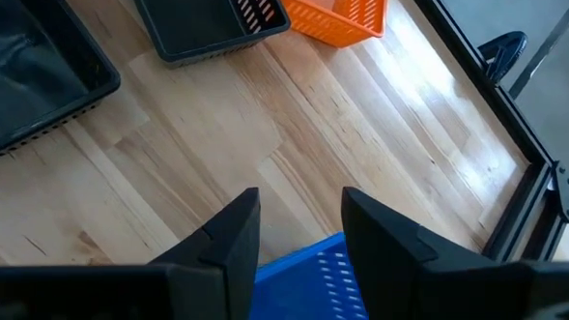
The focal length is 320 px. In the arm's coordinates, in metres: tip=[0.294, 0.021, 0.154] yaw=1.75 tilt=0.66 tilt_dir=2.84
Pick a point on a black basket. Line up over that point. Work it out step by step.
Black basket: at (212, 12)
Going straight down, the gripper lands at: (219, 210)
Offset right in the picture: about -0.015 m
Offset up in the picture: about 0.187 m
Picture right, in the arm's axes = (cos(yaw), sin(yaw)) = (cos(1.75), sin(1.75)) = (-0.178, 0.984)
Picture up, in the arm's axes = (-sin(yaw), cos(yaw)) = (-0.984, -0.178)
Move = offset right * picture right + offset up * picture up = -0.015 * (-0.178, 0.984) + 0.187 * (-0.984, -0.178) = (-0.181, -0.048) m
Target = tip + move = (0.294, 0.021) + (-0.181, -0.048) = (0.113, -0.027) m
Distance to move = sqrt((-0.181)^2 + (-0.048)^2) = 0.187 m
Already lined up (within 0.02 m)? 0.187 >= 0.02, so no
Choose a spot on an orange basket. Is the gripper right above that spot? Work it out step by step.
Orange basket: at (333, 1)
Going straight down, the gripper lands at: (219, 210)
Offset right in the picture: about 0.125 m
Offset up in the picture: about 0.240 m
Picture right, in the arm's axes = (cos(yaw), sin(yaw)) = (cos(1.75), sin(1.75)) = (-0.178, 0.984)
Picture up, in the arm's axes = (-sin(yaw), cos(yaw)) = (-0.984, -0.178)
Move = offset right * picture right + offset up * picture up = 0.125 * (-0.178, 0.984) + 0.240 * (-0.984, -0.178) = (-0.258, 0.080) m
Target = tip + move = (0.294, 0.021) + (-0.258, 0.080) = (0.036, 0.101) m
Distance to move = sqrt((-0.258)^2 + 0.080^2) = 0.270 m
Lined up (within 0.02 m)? 0.270 >= 0.02, so no
